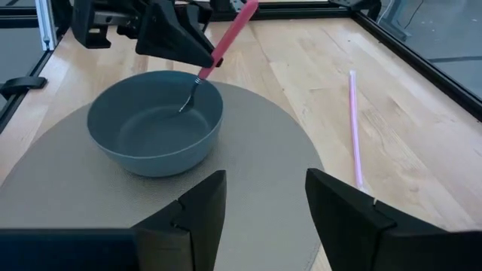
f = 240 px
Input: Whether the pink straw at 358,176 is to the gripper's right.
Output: Yes
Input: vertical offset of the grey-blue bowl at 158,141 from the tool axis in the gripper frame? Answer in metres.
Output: 0.069 metres down
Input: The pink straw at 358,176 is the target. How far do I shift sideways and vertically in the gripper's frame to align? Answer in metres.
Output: 0.142 metres right; 0.104 metres down
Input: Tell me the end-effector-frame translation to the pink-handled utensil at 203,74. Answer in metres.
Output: 0.052 metres left; 0.027 metres up; 0.173 metres forward
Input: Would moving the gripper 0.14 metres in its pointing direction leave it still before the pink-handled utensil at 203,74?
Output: Yes
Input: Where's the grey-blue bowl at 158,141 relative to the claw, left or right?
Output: Left
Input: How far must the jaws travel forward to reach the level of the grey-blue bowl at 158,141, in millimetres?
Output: Roughly 219 millimetres
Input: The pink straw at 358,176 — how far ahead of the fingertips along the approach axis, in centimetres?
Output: Roughly 18.4 centimetres
